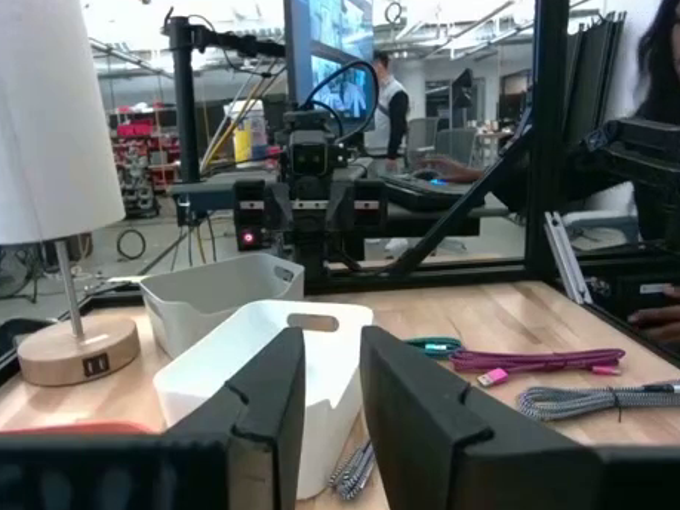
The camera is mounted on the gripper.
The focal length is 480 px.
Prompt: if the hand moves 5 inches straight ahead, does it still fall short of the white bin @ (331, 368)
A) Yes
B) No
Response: A

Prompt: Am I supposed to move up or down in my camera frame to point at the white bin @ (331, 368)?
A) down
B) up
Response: A

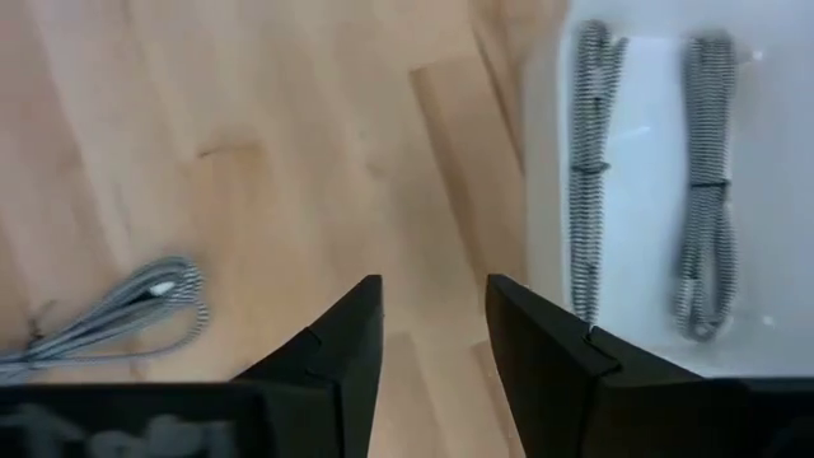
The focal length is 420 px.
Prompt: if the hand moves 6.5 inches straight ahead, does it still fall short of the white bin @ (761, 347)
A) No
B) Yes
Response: A

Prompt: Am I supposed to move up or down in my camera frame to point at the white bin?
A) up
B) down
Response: B

